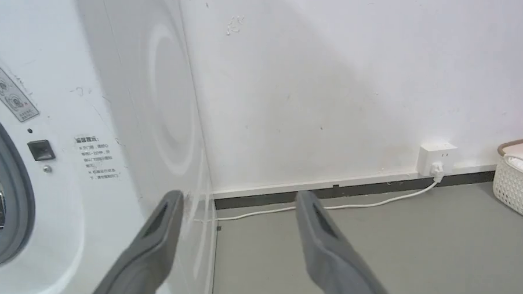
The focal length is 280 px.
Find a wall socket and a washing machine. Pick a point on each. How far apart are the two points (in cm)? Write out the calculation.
Wall socket: at (435, 152), depth ~ 83.7 cm
Washing machine: at (33, 142), depth ~ 29.4 cm
Difference in the image plane ~ 82.3 cm
Depth difference = 83.7 - 29.4 = 54.3 cm
Straight-line distance = sqrt(difference in the image plane**2 + depth difference**2) = sqrt(82.3**2 + 54.3**2) = 98.6 cm
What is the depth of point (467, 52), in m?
0.719
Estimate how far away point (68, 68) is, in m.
0.239
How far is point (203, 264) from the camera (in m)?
0.615
